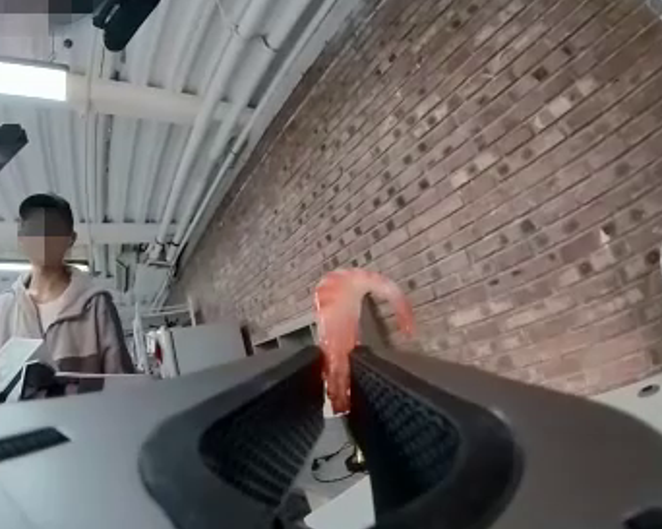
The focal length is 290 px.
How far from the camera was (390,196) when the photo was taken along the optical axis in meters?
1.036

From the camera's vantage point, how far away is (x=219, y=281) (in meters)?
2.375

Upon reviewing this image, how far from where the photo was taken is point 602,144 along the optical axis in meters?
0.517

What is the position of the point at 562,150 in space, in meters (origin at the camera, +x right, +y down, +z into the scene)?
(0.600, -0.270, 0.596)

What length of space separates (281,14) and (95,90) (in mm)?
1082

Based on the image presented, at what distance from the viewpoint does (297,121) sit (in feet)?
4.544

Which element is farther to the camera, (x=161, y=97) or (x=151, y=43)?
(x=161, y=97)

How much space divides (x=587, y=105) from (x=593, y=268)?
411 millimetres

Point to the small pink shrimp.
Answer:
(347, 307)

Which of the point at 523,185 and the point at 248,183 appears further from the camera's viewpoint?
the point at 248,183

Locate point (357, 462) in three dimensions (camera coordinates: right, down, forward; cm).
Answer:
(8.3, 66.1, 91.5)

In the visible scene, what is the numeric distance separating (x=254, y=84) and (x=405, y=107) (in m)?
0.794

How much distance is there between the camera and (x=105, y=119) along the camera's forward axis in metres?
1.431

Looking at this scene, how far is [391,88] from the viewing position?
94.5cm

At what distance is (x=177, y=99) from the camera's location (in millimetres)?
1418

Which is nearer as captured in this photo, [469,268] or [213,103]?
[469,268]

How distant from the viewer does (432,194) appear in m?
0.908

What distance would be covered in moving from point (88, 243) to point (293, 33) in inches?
107.27
